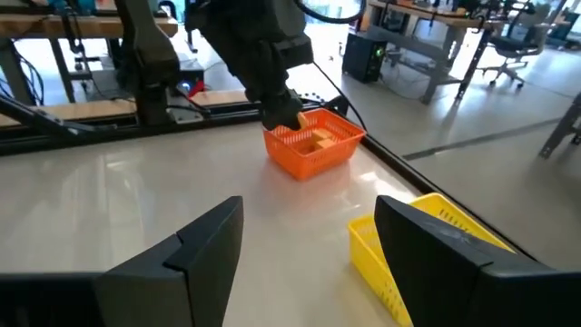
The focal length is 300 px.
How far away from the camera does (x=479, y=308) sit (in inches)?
2.33

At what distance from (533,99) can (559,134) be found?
1386 millimetres

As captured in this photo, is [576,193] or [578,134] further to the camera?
[578,134]

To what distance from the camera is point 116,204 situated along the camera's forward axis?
0.390 m

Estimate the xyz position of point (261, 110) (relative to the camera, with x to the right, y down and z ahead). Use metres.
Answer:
(-0.034, -0.064, 0.379)

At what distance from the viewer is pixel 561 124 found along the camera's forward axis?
237.9 cm

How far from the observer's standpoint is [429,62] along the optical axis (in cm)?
329.6

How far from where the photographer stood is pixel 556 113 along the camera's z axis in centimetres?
316.9

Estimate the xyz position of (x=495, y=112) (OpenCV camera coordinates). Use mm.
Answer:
(2159, -503, 3052)

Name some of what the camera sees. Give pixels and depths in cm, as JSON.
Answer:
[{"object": "orange bin", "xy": [313, 141], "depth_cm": 54.5}]

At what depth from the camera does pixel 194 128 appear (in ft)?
1.869

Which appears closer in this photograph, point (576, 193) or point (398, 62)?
point (576, 193)

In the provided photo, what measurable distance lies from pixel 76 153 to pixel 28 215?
141 millimetres

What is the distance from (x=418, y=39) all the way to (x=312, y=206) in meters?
3.385

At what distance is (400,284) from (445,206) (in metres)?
0.331

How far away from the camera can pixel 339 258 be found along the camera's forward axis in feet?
1.167

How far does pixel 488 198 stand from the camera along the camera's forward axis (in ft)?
6.139

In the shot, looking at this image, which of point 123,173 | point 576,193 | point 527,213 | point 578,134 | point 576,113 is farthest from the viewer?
point 578,134
